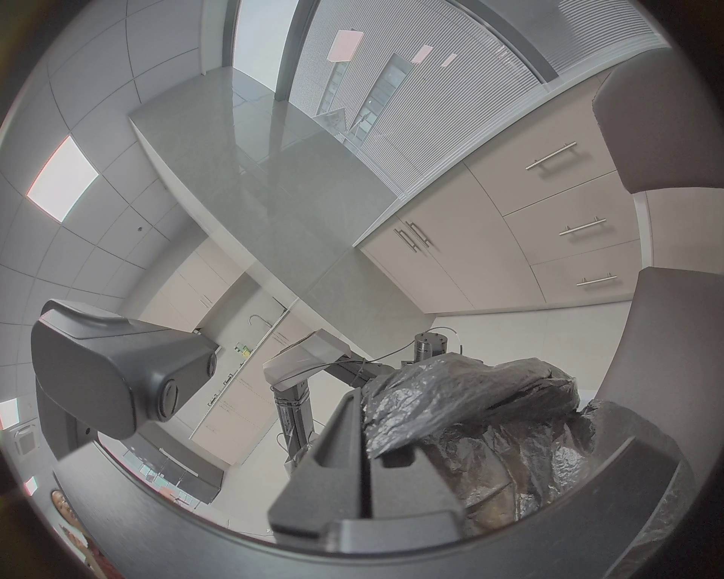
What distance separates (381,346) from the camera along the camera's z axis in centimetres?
115.8

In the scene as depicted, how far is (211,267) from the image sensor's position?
7.400 ft

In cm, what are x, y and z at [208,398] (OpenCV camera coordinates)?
(-211.6, 152.5, 205.0)

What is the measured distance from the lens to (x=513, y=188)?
16.95 inches

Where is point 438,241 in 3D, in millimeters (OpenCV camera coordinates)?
(329, -200, 782)

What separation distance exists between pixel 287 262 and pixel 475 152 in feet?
3.10

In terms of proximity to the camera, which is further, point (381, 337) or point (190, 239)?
point (190, 239)

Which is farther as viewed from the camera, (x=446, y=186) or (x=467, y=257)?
(x=467, y=257)

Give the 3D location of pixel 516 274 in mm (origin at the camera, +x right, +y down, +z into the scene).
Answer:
(609, -56, 636)

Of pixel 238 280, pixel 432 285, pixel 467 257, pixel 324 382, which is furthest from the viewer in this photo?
pixel 238 280

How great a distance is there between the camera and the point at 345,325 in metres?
1.08

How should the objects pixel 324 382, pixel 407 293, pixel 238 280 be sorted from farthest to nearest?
1. pixel 238 280
2. pixel 324 382
3. pixel 407 293

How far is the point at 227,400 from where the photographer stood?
1.90 m

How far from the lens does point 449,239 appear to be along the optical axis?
2.394 ft

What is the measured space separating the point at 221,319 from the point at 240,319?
0.887 feet

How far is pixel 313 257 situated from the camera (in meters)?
1.06

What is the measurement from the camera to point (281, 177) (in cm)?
104.3

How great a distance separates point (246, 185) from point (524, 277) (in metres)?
1.45

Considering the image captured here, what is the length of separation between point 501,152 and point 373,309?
3.193 ft

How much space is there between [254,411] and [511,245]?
289.9 cm

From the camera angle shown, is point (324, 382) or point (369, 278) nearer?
point (369, 278)

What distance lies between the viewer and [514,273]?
2.101ft

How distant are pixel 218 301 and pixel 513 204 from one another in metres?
3.00
